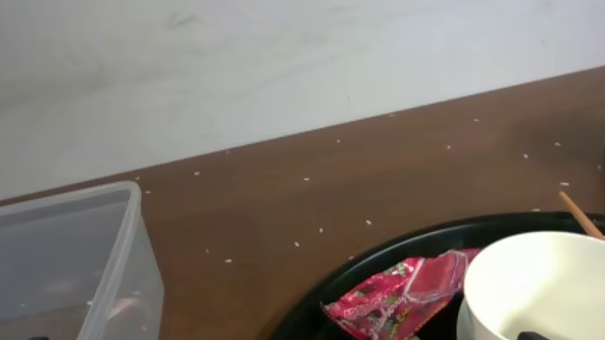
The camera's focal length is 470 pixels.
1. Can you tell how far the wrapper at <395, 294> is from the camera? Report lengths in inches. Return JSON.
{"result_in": 11.8}
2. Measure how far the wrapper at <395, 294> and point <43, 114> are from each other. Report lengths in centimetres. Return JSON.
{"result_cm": 48.9}
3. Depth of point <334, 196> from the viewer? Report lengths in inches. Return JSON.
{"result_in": 18.9}
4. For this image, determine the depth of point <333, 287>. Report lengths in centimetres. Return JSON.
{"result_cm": 30.5}
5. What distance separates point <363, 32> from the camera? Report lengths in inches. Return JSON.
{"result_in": 23.0}
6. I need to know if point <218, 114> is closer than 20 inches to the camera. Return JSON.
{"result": false}
